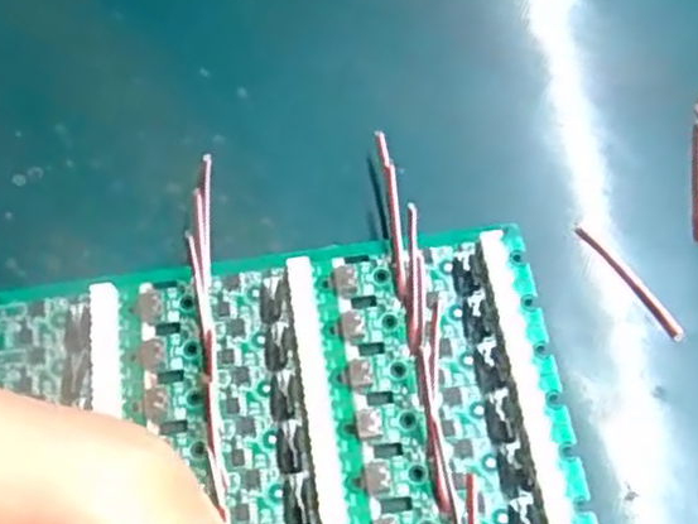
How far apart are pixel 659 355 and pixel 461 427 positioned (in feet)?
0.224

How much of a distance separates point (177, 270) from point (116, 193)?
40 millimetres

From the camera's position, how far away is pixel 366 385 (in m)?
0.256

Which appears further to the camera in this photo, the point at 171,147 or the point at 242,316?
the point at 171,147

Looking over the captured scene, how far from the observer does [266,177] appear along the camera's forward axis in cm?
29.2

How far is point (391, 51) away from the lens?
1.047 feet

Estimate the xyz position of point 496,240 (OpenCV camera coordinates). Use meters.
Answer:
(0.048, -0.007, 0.271)

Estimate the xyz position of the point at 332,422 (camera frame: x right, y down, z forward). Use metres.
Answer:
(-0.005, 0.048, 0.251)

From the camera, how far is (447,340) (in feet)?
0.862

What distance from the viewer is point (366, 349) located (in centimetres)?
26.2

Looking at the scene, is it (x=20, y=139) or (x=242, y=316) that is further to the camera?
(x=20, y=139)

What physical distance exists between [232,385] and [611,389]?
11.7 centimetres

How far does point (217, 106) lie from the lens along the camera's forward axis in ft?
0.994

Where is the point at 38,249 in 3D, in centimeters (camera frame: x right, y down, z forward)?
(-10.5, -0.4, 27.8)

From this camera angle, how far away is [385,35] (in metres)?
0.321

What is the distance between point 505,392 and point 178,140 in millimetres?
143

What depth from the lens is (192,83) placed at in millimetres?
310

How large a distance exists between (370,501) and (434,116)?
0.140 metres

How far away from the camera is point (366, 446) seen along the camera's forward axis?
24.9 centimetres

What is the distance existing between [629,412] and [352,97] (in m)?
0.145

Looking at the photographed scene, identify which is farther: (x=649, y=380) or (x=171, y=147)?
(x=171, y=147)
